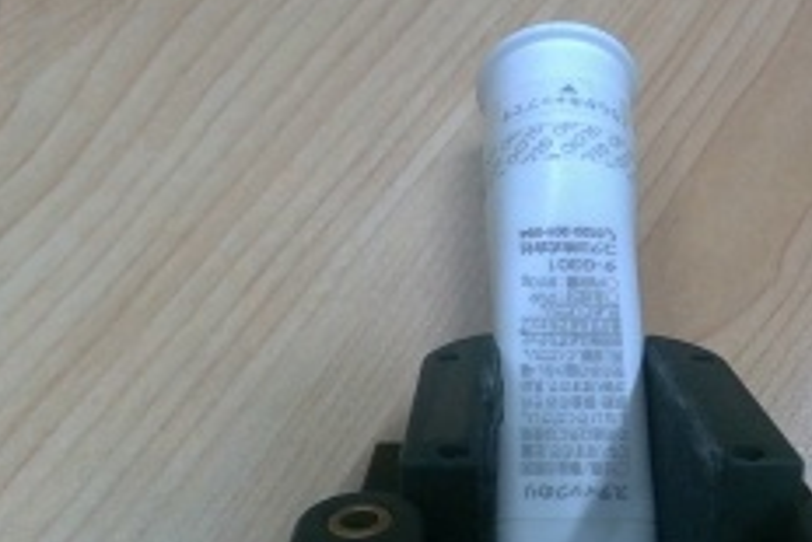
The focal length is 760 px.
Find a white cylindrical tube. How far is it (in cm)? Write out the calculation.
Location: (575, 533)
Edges: (495, 333), (639, 328)
Size in pixels = √((639 - 495)² + (333 - 328)²) = 144 px
Real size ≈ 1.8 cm
Depth = focal length · real size / size in pixels = 760 · 1.8 / 144 = 9.5 cm
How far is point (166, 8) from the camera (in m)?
0.157
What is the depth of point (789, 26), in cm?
15.1
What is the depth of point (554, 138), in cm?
9.9
